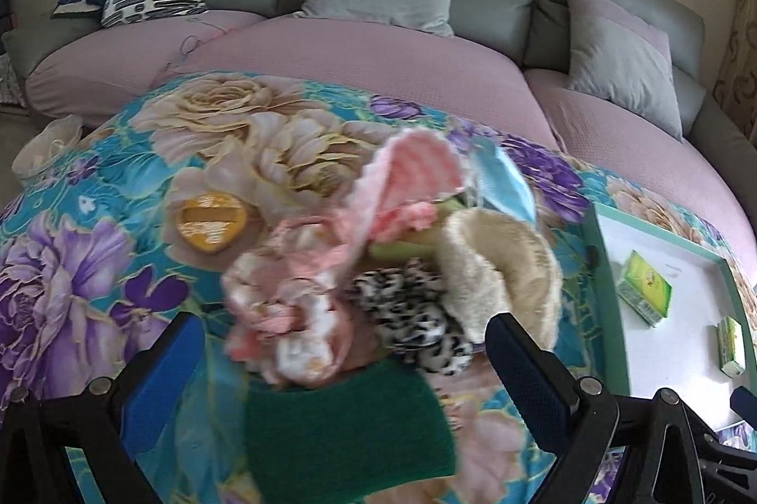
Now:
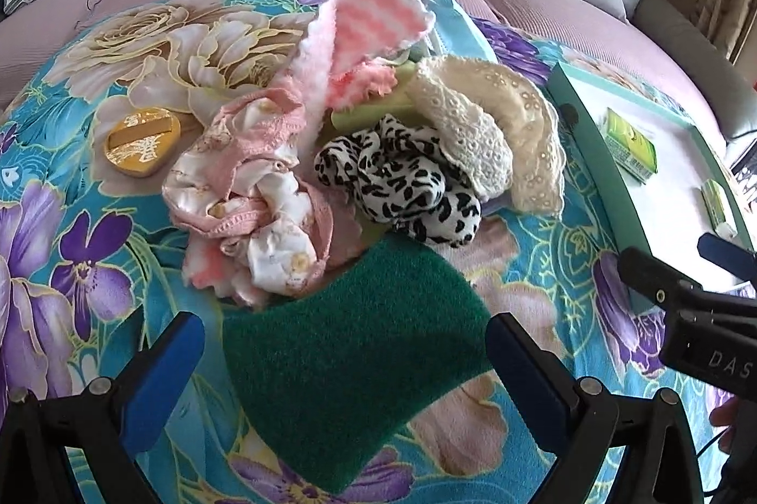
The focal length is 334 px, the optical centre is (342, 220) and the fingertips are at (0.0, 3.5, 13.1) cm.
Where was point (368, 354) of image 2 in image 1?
[348, 441]
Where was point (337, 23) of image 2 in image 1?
[392, 163]
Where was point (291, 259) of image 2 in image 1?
[310, 360]
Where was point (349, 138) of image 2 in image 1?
[379, 273]
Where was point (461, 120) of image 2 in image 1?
[467, 280]
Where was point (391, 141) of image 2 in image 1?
[410, 284]
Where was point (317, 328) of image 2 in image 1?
[316, 414]
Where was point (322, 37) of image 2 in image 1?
[375, 178]
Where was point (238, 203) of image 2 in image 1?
[279, 308]
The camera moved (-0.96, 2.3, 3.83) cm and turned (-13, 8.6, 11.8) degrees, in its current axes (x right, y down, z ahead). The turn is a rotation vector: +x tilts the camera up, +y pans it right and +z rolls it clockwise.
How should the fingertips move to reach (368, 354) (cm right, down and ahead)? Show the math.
Match in image 1: (348, 441)
Lens distortion: too large to triangulate
Depth ≈ 11.0 cm
Right of the camera ≈ 0.9 cm
Down from the camera ≈ 4.7 cm
Offset = (right, down, depth) - fingertips = (0.9, 4.7, 11.0) - (0.0, 3.5, 13.1) = (0.9, 1.2, -2.1) cm
If I closed now, would that point be between the fingertips? yes
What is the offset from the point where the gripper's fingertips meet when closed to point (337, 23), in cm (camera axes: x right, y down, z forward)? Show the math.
Match in image 1: (392, 163)
Lens distortion: too large to triangulate
Depth ≈ 15.5 cm
Right of the camera ≈ -0.3 cm
Down from the camera ≈ -10.5 cm
Offset = (right, down, depth) - fingertips = (-0.3, -10.5, 15.5) - (0.0, 3.5, 13.1) = (-0.3, -14.0, 2.4) cm
If I closed now, would that point be between the fingertips? no
